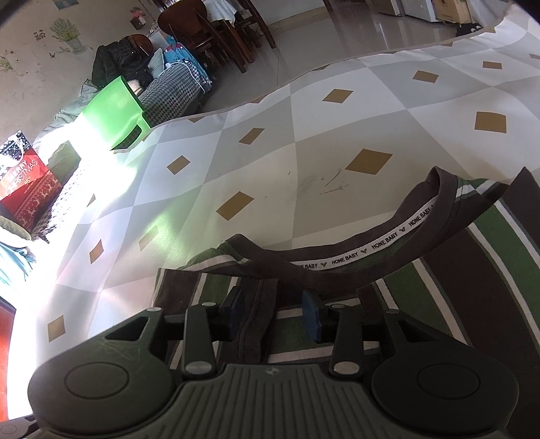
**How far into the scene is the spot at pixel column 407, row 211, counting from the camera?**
approximately 16.3 cm

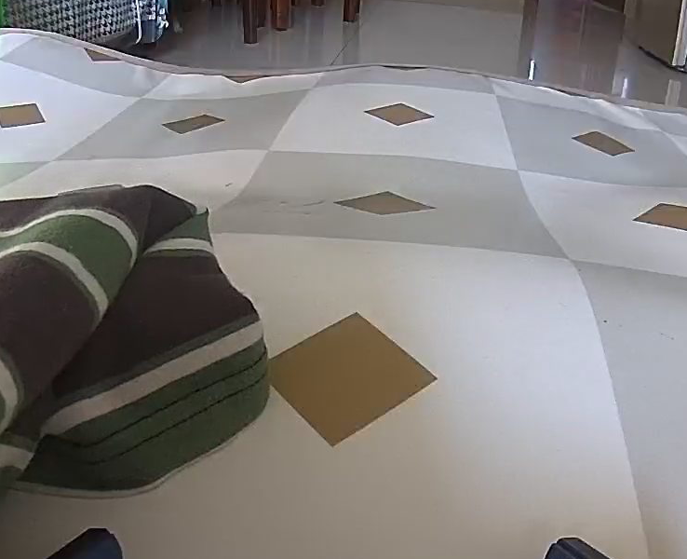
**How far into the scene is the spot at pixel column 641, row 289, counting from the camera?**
approximately 26.2 cm

